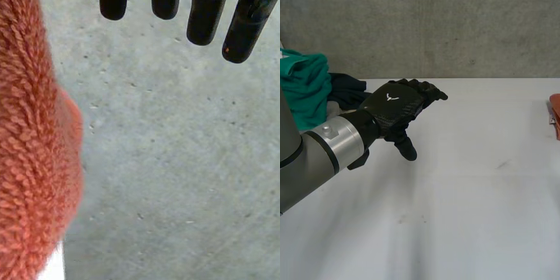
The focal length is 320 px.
**Quick one: depth of the orange towel at [6, 184]? Measure in cm. Just the number.**
6.6

**Work out how far the spot at [213, 4] is from the camera's viewpoint. Measure in cm. Just the number.**
15.2

**Order the spot at [53, 59] and the spot at [113, 247] by distance to the camera: which is closest?**
spot at [53, 59]

**For this image, determine the depth of the spot at [279, 213]. Measure in cm. Just the number.**
75.8

**Where along the depth axis is the spot at [135, 247], counting from the camera? Measure in cm. Just the number.**
69.9

**What's the depth of the spot at [147, 6] in this frame? Measure in cm. Just the number.**
48.0

**Report the depth value at the spot at [99, 278]. Measure in cm. Just the number.**
71.8

